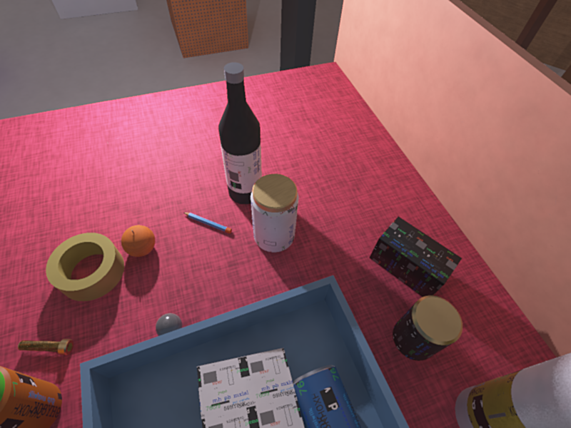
distance camera to the surface at <193, 376>	55.4 cm
closer: the bolt seen at <47, 346> or the pencil seen at <208, 222>	the bolt
larger camera distance the surface at <565, 95> or the surface at <275, 261>	the surface at <275, 261>
nearer of the surface at <266, 423> and the surface at <502, 238>	the surface at <266, 423>
nearest to cam (the surface at <452, 242>|the can seen at <427, 328>)	the can seen at <427, 328>
the surface at <181, 341> depth estimate	53.6 cm
